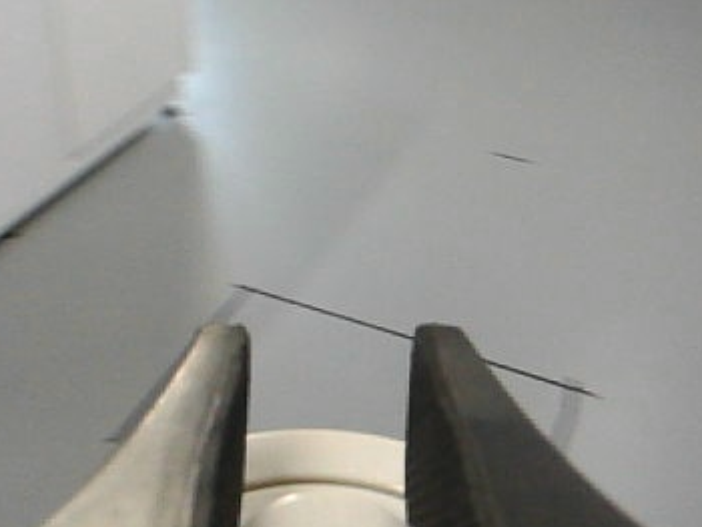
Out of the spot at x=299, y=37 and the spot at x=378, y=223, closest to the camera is the spot at x=378, y=223.
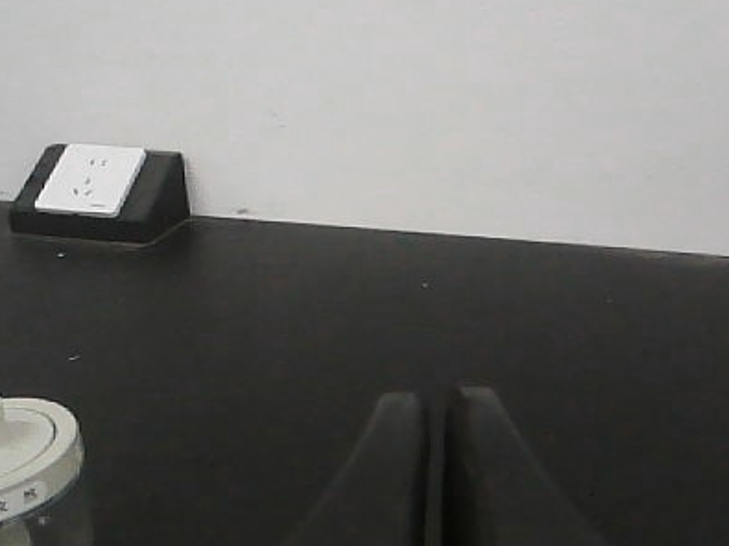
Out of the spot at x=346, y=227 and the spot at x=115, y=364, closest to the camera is the spot at x=115, y=364.
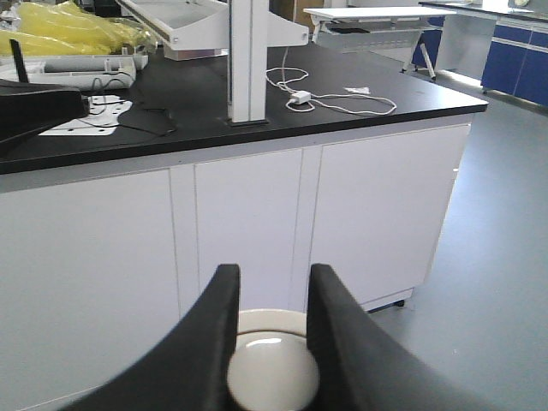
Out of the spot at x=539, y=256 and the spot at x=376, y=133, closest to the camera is the spot at x=376, y=133.
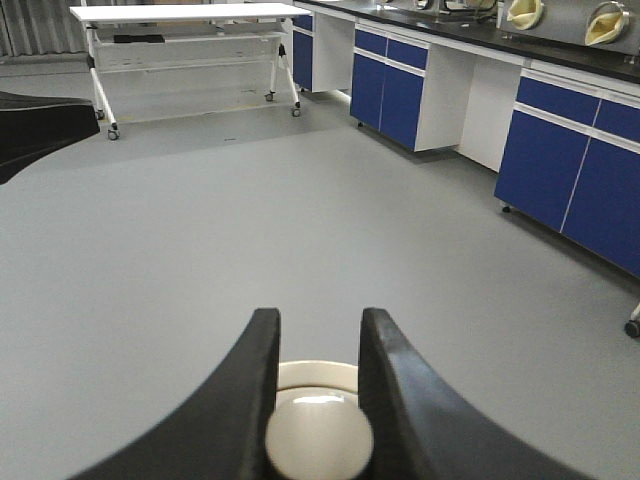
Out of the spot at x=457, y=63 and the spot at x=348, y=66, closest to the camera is the spot at x=457, y=63.
